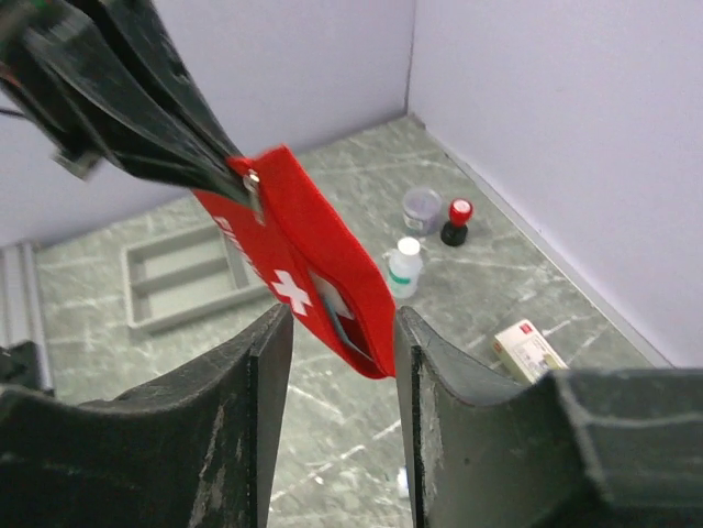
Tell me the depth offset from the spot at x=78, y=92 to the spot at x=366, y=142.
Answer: 0.650 m
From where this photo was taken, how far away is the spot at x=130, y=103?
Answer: 0.186 m
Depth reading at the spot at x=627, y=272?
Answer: 0.586 m
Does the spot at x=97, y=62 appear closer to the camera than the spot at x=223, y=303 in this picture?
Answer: Yep
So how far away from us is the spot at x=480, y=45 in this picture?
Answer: 0.652 m
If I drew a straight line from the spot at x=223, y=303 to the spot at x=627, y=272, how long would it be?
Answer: 0.563 m
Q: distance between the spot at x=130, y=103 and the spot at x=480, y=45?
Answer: 0.604 m
